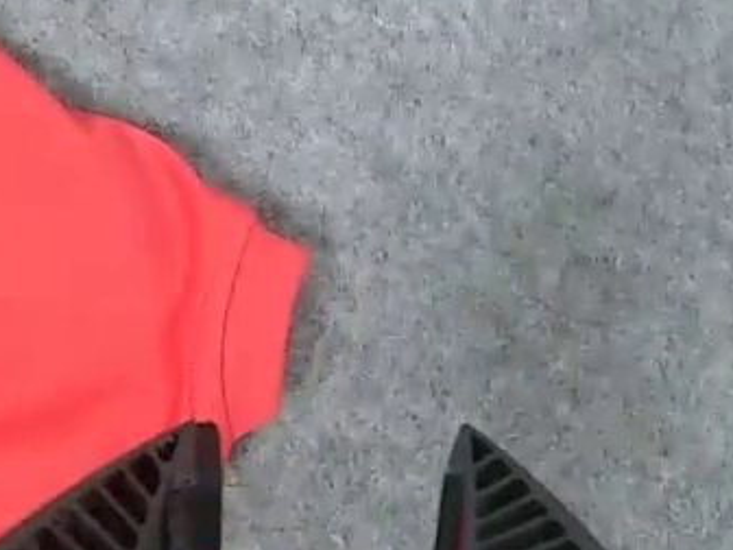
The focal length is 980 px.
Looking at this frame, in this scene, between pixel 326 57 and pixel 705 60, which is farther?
pixel 705 60

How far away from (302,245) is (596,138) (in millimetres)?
106

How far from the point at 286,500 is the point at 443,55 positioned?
0.145 meters

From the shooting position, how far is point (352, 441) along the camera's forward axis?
293mm

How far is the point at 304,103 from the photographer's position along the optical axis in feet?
0.971

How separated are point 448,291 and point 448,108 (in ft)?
0.188

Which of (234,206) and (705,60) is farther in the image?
(705,60)

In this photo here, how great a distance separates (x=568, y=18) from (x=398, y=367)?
0.127m

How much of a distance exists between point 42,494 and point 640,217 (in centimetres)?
20.5

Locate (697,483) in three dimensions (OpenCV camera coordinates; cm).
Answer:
(10.7, 6.8, 32.9)

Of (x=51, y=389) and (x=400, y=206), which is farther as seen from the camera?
(x=400, y=206)

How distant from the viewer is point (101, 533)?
0.105 m

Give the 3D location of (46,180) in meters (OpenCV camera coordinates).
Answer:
(-0.089, -0.027, 0.269)

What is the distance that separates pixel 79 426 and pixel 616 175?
7.35 inches

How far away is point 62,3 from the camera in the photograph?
27.9cm

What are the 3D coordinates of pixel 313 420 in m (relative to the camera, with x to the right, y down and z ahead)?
(-0.016, 0.043, 0.289)

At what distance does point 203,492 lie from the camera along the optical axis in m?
0.121

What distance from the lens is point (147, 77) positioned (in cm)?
28.4

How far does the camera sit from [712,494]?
1.083ft

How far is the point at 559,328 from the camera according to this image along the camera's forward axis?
319 millimetres

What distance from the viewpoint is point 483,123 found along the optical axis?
12.41 inches
